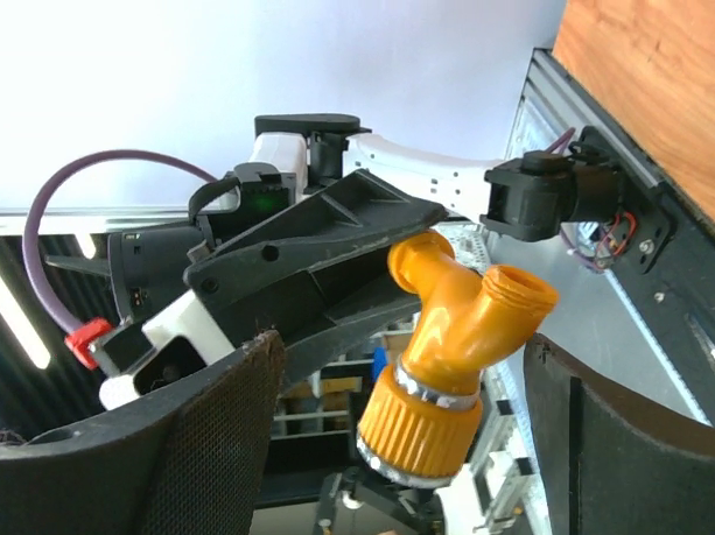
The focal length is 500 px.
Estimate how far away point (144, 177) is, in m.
0.768
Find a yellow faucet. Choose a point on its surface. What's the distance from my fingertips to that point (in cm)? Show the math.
Where the fingertips would meet: at (405, 343), depth ~ 14.9 cm
Yellow faucet: at (483, 311), depth ~ 13.9 cm
Forward = object depth - fingertip depth = 13.9 - 14.9 = -1.0 cm
Right of the fingertips ~ 2.2 cm
Down from the fingertips ~ -1.0 cm
Straight-line distance = sqrt(forward**2 + right**2 + down**2) = sqrt((-1.0)**2 + 2.2**2 + (-1.0)**2) = 2.6 cm
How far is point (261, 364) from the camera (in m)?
0.123
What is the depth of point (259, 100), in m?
0.719
